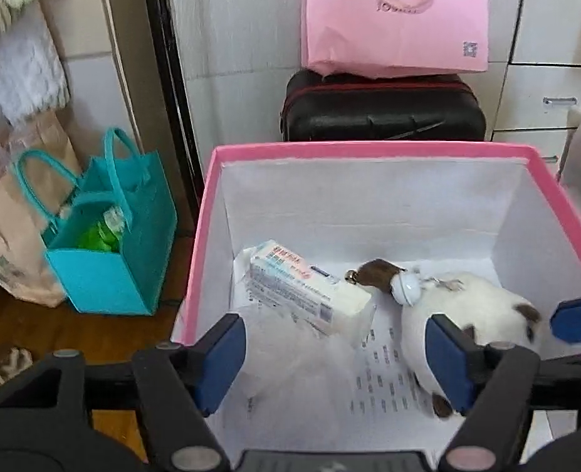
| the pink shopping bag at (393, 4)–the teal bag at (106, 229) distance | 678 mm |
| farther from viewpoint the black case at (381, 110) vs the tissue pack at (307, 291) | the black case |
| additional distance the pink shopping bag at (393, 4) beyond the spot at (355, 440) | 434 mm |
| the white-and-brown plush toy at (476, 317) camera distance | 228 mm |
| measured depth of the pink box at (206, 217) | 238 mm |
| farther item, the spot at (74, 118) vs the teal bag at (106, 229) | the spot at (74, 118) |
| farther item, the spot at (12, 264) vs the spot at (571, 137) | the spot at (571, 137) |
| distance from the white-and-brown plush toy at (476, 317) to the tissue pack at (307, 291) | 99 mm |
